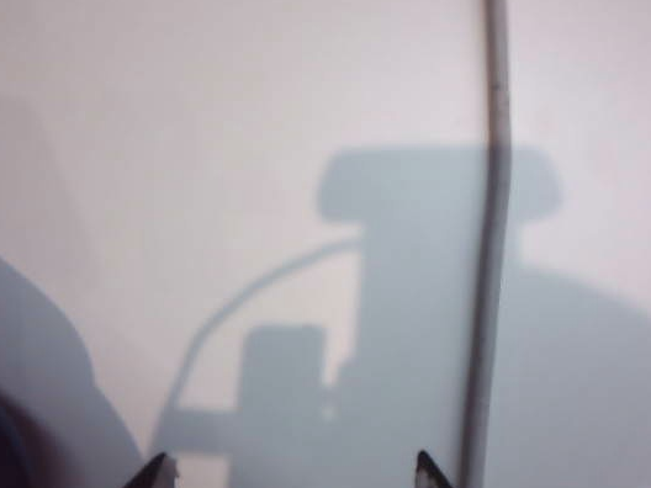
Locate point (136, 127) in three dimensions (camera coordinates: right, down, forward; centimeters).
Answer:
(-8.1, -5.0, 24.4)

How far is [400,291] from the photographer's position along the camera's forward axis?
8.12 inches

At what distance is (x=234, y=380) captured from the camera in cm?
21.5

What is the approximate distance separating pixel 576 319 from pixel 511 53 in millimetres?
102

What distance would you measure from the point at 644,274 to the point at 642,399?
0.137 ft

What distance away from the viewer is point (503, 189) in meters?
0.204

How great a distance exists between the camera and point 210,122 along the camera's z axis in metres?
0.236

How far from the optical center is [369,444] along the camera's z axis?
20.0 cm

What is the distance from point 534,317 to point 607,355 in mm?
26

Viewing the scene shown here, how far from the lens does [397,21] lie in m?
0.225

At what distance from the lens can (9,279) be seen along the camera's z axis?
24.5 centimetres

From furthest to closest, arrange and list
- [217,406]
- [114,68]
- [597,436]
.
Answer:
[114,68]
[217,406]
[597,436]

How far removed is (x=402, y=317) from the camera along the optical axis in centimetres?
20.5

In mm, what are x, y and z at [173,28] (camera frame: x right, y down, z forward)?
(-66, -93, 247)

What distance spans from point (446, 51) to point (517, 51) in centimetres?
2.6

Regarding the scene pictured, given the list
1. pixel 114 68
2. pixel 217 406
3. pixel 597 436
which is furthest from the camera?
pixel 114 68

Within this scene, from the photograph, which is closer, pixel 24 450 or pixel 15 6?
pixel 24 450

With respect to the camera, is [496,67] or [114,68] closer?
[496,67]

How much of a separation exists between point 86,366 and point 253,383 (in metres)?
0.071

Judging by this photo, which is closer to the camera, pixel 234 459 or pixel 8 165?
pixel 234 459

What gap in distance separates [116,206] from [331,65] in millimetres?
107

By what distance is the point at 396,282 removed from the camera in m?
0.207

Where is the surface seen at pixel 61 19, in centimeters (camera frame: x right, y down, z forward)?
(-12.0, -10.2, 26.2)
